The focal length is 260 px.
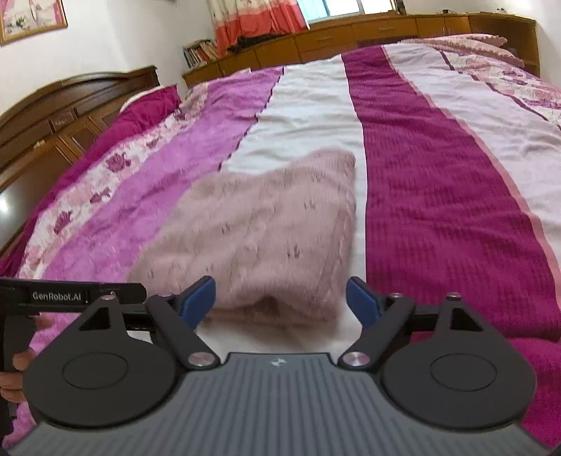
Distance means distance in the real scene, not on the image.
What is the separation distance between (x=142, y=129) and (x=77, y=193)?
54.9 cm

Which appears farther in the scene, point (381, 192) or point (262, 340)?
point (381, 192)

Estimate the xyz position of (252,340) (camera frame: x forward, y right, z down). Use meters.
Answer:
(0.206, -0.023, 0.103)

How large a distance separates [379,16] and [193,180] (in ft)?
8.15

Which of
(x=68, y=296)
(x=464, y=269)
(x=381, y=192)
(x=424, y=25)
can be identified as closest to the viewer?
(x=68, y=296)

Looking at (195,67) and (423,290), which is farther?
(195,67)

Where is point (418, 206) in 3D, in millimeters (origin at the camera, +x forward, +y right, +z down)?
(267, 156, -15)

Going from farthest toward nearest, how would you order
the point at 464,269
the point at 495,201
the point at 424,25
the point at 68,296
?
1. the point at 424,25
2. the point at 495,201
3. the point at 464,269
4. the point at 68,296

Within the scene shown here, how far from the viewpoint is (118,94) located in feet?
4.86

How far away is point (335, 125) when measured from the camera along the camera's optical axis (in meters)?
0.51

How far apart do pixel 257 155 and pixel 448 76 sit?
0.65 m

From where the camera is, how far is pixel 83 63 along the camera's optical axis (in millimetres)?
1162

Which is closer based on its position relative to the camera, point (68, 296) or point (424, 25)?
point (68, 296)

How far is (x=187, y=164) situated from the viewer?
0.65 meters

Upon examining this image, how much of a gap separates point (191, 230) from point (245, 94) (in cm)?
88.8

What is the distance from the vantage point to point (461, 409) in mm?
32

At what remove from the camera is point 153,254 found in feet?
0.86

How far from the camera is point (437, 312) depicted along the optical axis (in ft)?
0.26

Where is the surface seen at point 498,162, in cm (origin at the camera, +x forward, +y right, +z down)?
(25.5, 29.6, -7.6)

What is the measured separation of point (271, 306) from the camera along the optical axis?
0.20 metres

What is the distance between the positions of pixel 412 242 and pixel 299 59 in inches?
94.42

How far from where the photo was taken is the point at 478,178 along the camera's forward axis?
0.828ft

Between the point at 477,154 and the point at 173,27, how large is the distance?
3151 millimetres
